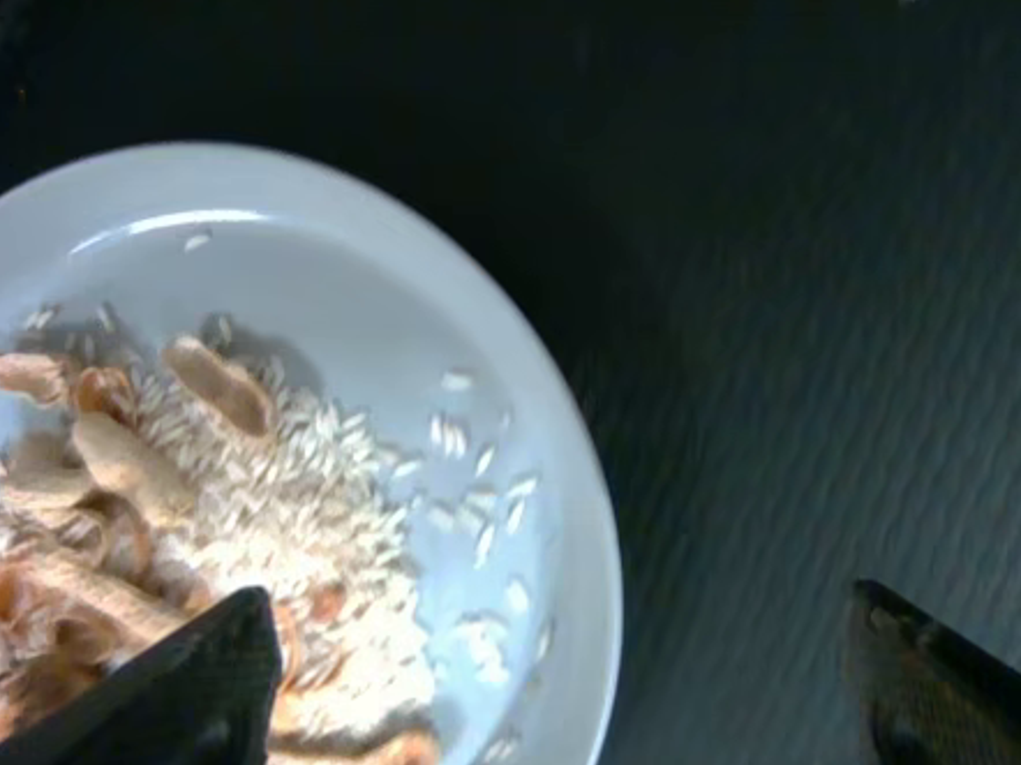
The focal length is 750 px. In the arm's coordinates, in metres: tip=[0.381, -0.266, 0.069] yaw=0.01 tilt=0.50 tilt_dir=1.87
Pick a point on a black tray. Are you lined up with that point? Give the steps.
Black tray: pixel (878, 229)
Spot straight below the gripper: (601, 543)
Error right in the image ≈ 0.056 m
Error up in the image ≈ 0.062 m
Image right, in the arm's axes = (cos(yaw), sin(yaw)) = (cos(0.01), sin(0.01)) = (1.000, 0.010)
Image up, in the arm's axes = (-sin(yaw), cos(yaw)) = (-0.010, 1.000)
Move = error right · image right + error up · image up = 0.056 · (1.000, 0.010) + 0.062 · (-0.010, 1.000) = (0.055, 0.063) m
New position = tip + move = (0.381, -0.266) + (0.055, 0.063) = (0.436, -0.203) m
Length of the move = √(0.055² + 0.063²) = 0.084 m
Lined up (within 0.02 m)? 0.084 ≥ 0.02, so no
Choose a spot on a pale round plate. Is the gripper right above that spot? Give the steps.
Pale round plate: pixel (336, 276)
Spot straight below the gripper: (601, 543)
Error right in the image ≈ -0.059 m
Error up in the image ≈ 0.053 m
Image right, in the arm's axes = (cos(yaw), sin(yaw)) = (cos(0.01), sin(0.01)) = (1.000, 0.010)
Image up, in the arm's axes = (-sin(yaw), cos(yaw)) = (-0.010, 1.000)
Move = error right · image right + error up · image up = -0.059 · (1.000, 0.010) + 0.053 · (-0.010, 1.000) = (-0.060, 0.052) m
New position = tip + move = (0.381, -0.266) + (-0.060, 0.052) = (0.321, -0.214) m
Length of the move = √((-0.060)² + 0.052²) = 0.079 m
Lined up (within 0.02 m)? 0.079 ≥ 0.02, so no
